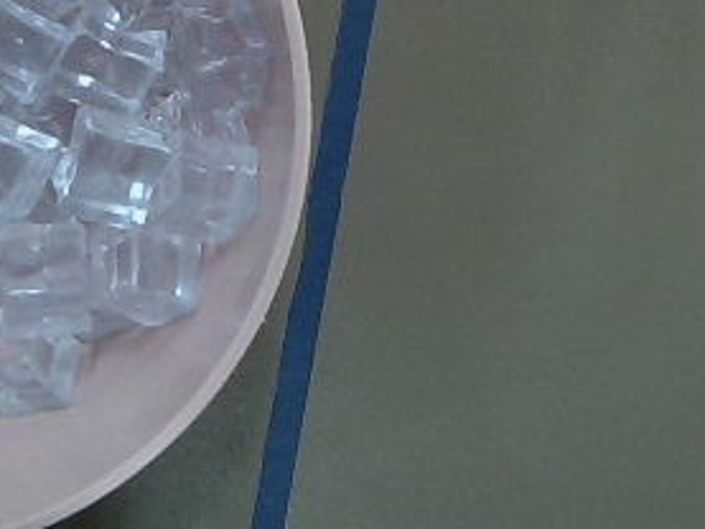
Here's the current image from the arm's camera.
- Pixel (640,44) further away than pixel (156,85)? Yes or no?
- Yes.
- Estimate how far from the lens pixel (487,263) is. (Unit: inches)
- 14.1 in.
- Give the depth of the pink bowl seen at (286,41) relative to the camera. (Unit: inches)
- 10.1 in.
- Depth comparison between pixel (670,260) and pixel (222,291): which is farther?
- Pixel (670,260).
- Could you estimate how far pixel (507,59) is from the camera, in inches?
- 13.7 in.
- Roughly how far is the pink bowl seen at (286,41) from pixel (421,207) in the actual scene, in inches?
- 4.3 in.
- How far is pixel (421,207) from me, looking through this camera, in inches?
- 14.0 in.
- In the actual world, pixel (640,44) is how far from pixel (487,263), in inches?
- 3.1 in.
